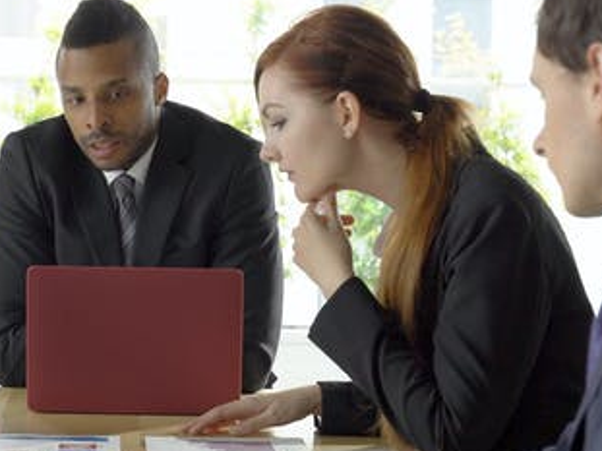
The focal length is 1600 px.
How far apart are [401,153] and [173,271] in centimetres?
42

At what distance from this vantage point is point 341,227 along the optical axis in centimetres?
266

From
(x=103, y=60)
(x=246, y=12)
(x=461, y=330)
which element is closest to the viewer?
(x=461, y=330)

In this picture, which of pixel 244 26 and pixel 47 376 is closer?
pixel 47 376

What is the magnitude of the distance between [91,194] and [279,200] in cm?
96

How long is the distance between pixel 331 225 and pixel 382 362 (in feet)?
1.06

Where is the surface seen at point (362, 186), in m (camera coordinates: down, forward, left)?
(-0.06, 2.69, -0.10)

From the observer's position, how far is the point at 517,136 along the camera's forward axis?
446 cm

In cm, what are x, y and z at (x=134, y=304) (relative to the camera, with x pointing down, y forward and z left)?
(13, 266, 28)

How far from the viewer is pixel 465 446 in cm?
231

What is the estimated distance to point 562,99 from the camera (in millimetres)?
1553

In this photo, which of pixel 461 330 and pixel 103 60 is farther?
pixel 103 60

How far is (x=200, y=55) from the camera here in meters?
4.38

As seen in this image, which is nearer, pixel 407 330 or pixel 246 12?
pixel 407 330

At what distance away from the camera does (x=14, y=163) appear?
3569 millimetres

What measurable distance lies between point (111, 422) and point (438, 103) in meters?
0.76

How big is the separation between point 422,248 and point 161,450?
50 cm

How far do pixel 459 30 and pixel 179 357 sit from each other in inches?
78.6

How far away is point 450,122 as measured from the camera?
8.48 ft

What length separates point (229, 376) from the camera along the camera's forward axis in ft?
8.81

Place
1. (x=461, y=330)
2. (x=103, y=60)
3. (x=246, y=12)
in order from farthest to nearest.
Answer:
(x=246, y=12)
(x=103, y=60)
(x=461, y=330)

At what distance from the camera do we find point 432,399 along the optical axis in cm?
232

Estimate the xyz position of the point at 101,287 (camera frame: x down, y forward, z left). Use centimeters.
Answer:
(10, 264, 33)
